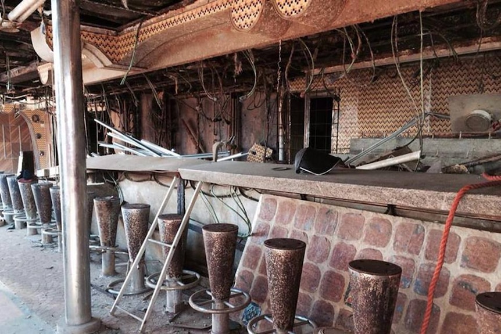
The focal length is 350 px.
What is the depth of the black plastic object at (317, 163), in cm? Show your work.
Edge pixels: (295, 155), (341, 161)
Actual size ≈ 30.5 cm
Apparent size = sqrt((341 - 295)^2 + (161 - 155)^2) = 46 px
Distance from the camera = focal length * actual size / apparent size = 350 * 30.5 / 46 = 232.1 cm
